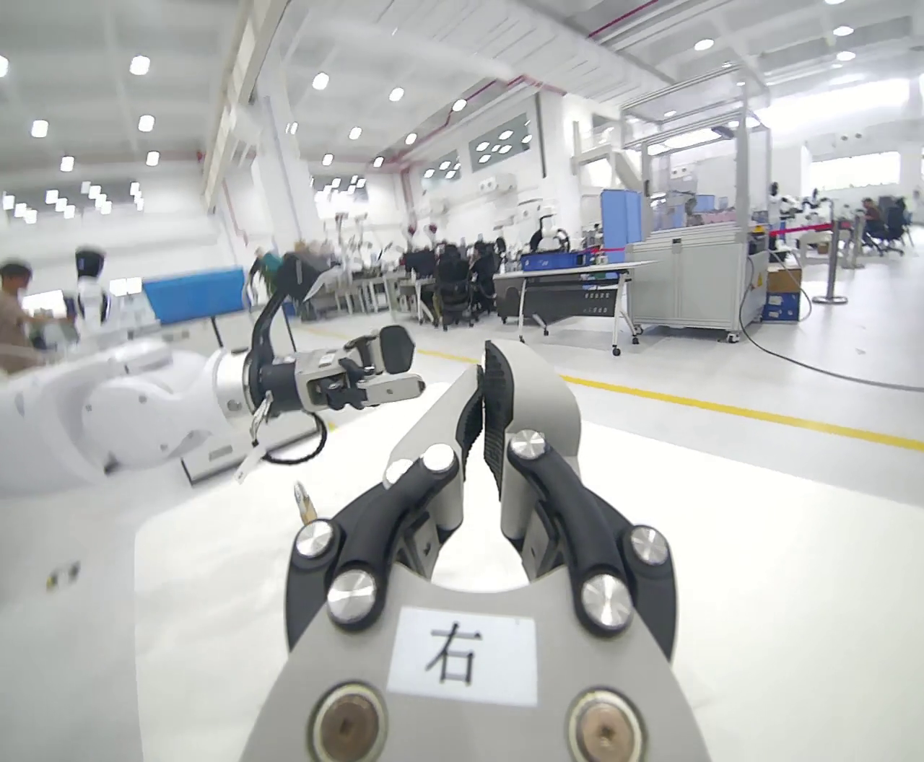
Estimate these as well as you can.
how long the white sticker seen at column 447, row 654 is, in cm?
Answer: 2.3 cm
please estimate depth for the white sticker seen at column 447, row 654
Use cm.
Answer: 5.4 cm
